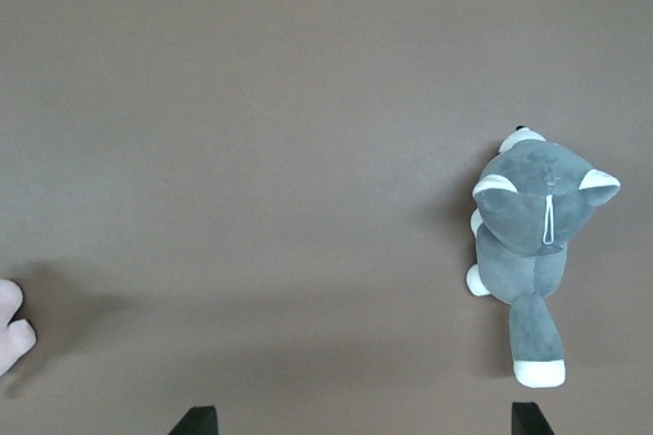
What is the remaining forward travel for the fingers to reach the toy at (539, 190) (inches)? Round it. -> around 12 in
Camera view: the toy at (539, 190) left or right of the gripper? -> right
